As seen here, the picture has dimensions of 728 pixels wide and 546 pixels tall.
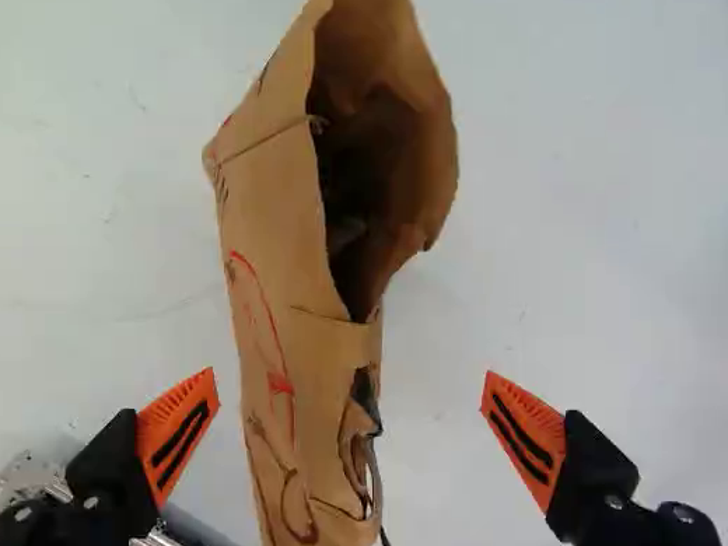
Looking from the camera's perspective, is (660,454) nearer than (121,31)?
No

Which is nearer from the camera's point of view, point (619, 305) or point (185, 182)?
point (185, 182)

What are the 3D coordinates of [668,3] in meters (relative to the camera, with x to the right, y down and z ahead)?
(0.347, -0.307, 0.413)

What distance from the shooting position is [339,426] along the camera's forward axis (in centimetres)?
14.6

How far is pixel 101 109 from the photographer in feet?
1.27

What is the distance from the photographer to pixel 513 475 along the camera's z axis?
1.836 feet

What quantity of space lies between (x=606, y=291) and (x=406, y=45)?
50.5cm

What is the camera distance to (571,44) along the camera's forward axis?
41.5 centimetres

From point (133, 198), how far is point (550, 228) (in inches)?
21.14

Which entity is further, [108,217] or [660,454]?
[660,454]

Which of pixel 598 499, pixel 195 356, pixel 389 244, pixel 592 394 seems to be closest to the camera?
pixel 598 499

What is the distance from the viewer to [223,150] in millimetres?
197

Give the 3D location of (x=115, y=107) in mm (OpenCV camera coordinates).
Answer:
(-286, -190, 388)

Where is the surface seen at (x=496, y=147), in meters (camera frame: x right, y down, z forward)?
(0.161, -0.151, 0.434)

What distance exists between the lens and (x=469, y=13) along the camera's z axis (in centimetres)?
40.0

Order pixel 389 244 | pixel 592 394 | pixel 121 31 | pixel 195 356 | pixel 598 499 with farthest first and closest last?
pixel 592 394 → pixel 195 356 → pixel 121 31 → pixel 389 244 → pixel 598 499

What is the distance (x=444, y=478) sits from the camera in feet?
1.80

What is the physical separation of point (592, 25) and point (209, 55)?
433mm

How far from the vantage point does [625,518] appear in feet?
0.31

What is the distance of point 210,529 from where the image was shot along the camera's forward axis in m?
0.52

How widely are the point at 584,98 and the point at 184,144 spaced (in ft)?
1.57

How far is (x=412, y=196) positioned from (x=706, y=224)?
56.0 centimetres

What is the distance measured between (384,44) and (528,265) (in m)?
0.41
